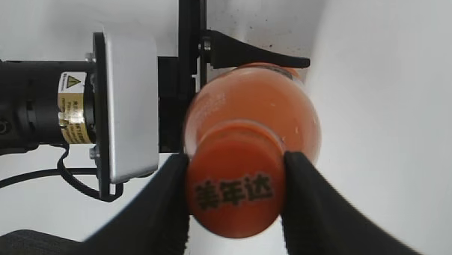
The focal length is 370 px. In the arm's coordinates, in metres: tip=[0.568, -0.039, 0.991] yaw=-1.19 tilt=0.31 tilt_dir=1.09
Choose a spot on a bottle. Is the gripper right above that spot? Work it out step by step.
Bottle: pixel (292, 118)
Going straight down, the gripper lands at: (237, 180)
Error right in the picture ≈ 0.016 m
Error up in the picture ≈ 0.016 m
Picture right, in the arm's axes = (cos(yaw), sin(yaw)) = (cos(-1.19), sin(-1.19)) = (0.372, -0.928)
Picture up, in the arm's axes = (-sin(yaw), cos(yaw)) = (0.928, 0.372)
Move = error right × picture right + error up × picture up = 0.016 × (0.372, -0.928) + 0.016 × (0.928, 0.372) = (0.021, -0.009) m
New position = tip + move = (0.568, -0.039) + (0.021, -0.009) = (0.589, -0.048) m
Distance to move = √(0.021² + (-0.009)²) = 0.023 m
Lined up (within 0.02 m)? 0.023 ≥ 0.02, so no
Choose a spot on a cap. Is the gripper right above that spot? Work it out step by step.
Cap: pixel (236, 188)
Going straight down, the gripper lands at: (237, 180)
Error right in the picture ≈ 0.004 m
Error up in the picture ≈ 0.007 m (as if seen from straight overhead; perspective puts the point's pixel below the landing spot)
Picture right, in the arm's axes = (cos(yaw), sin(yaw)) = (cos(-1.19), sin(-1.19)) = (0.372, -0.928)
Picture up, in the arm's axes = (-sin(yaw), cos(yaw)) = (0.928, 0.372)
Move = error right × picture right + error up × picture up = 0.004 × (0.372, -0.928) + 0.007 × (0.928, 0.372) = (0.008, -0.001) m
New position = tip + move = (0.568, -0.039) + (0.008, -0.001) = (0.576, -0.040) m
Distance to move = √(0.008² + (-0.001)²) = 0.008 m
Lined up (within 0.02 m)? 0.008 < 0.02, so yes
